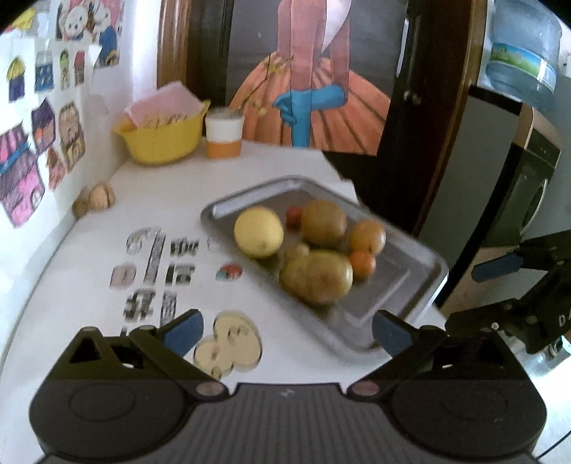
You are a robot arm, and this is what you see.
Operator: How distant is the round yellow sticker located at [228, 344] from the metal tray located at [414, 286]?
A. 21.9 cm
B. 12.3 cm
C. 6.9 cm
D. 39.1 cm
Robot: A. 21.9 cm
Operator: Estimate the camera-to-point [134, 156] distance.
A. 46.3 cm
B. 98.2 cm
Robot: A. 46.3 cm
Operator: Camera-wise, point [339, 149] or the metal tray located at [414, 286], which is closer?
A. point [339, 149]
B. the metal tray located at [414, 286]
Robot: B. the metal tray located at [414, 286]
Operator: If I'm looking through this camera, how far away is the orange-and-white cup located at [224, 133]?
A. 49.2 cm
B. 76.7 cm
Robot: A. 49.2 cm
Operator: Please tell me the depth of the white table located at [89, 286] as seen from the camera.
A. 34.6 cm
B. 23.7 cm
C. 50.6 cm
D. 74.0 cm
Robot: B. 23.7 cm
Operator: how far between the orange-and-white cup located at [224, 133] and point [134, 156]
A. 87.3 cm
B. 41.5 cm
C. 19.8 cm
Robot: C. 19.8 cm
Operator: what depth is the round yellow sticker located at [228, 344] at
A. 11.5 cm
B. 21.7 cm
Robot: B. 21.7 cm
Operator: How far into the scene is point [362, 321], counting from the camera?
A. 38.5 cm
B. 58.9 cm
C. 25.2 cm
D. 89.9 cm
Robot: C. 25.2 cm
